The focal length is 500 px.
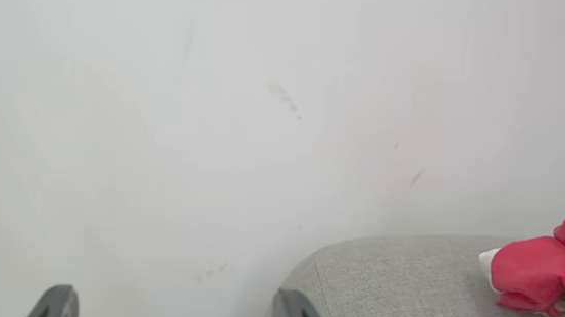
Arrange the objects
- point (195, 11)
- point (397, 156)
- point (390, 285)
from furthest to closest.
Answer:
1. point (397, 156)
2. point (195, 11)
3. point (390, 285)

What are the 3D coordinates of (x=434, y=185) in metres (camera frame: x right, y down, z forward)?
(0.171, 0.033, 0.621)

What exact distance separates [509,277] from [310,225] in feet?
0.995

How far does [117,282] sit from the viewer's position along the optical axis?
0.609 meters

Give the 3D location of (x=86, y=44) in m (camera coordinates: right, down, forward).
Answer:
(-0.203, -0.120, 0.519)

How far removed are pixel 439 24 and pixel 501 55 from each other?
7.5 centimetres

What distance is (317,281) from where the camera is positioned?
0.426m

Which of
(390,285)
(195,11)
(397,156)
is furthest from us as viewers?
(397,156)

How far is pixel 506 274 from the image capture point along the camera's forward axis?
340 mm

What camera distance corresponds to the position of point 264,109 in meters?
0.567

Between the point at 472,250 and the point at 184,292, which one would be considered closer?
the point at 472,250

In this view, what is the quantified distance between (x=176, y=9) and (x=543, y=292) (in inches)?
15.87

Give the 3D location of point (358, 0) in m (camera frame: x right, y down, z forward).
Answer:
(0.068, -0.149, 0.546)

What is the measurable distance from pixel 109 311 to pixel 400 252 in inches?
15.43

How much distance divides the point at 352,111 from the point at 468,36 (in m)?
0.129

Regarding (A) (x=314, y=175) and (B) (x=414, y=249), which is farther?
(A) (x=314, y=175)

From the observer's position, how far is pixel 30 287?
593 mm

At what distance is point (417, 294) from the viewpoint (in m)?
0.378

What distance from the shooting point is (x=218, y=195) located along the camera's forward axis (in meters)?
0.589

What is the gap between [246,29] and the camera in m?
0.539

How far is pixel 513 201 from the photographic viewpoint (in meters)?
0.641

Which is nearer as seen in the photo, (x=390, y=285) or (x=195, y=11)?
(x=390, y=285)

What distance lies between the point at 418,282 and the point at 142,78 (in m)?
0.342
